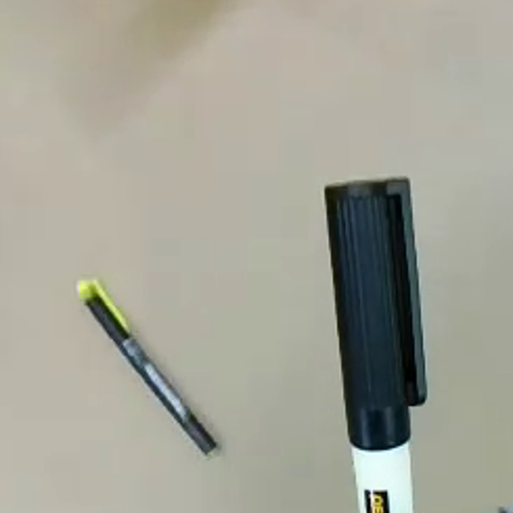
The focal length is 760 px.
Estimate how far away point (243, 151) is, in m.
0.426
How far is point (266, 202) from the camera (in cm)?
42.9
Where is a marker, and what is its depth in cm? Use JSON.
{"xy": [93, 296], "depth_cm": 45.2}
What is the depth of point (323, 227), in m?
0.427
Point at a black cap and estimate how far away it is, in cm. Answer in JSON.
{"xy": [373, 256], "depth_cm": 12.7}
